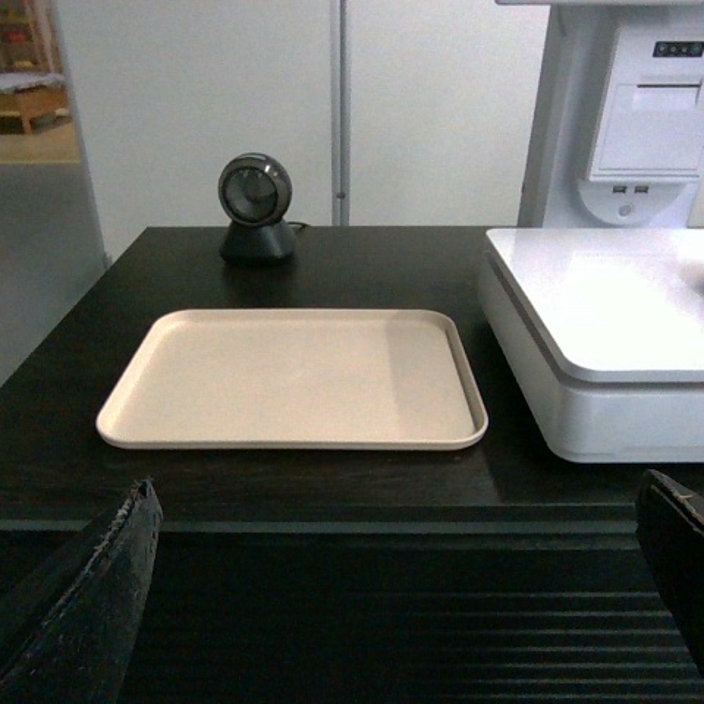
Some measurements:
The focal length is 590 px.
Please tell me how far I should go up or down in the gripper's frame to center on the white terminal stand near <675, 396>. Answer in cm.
13.6 centimeters down
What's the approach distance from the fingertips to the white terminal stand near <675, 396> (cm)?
approx. 23.5 centimeters
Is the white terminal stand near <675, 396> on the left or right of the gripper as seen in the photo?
right
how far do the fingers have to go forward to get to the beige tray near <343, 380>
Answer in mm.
approx. 362 millimeters
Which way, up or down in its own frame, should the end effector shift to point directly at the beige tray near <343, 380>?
down
